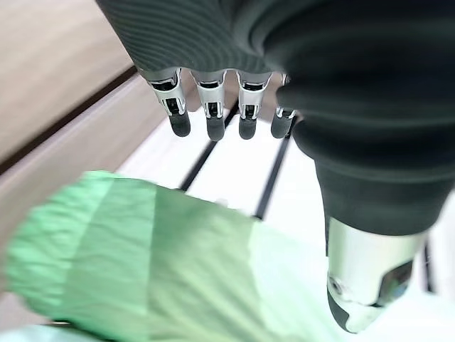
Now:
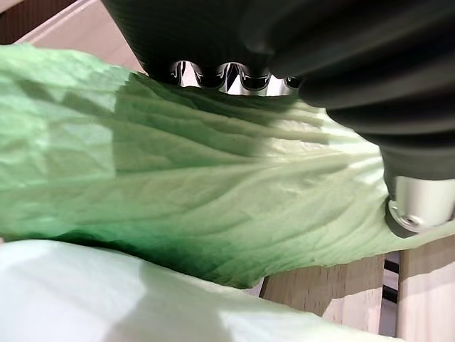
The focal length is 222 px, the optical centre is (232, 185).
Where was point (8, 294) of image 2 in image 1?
out of view
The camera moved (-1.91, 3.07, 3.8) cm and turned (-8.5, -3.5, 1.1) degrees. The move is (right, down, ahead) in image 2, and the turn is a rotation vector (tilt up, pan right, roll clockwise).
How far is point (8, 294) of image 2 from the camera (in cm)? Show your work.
In image 1: out of view, so can't triangulate
Estimated depth ≈ 7.5 cm
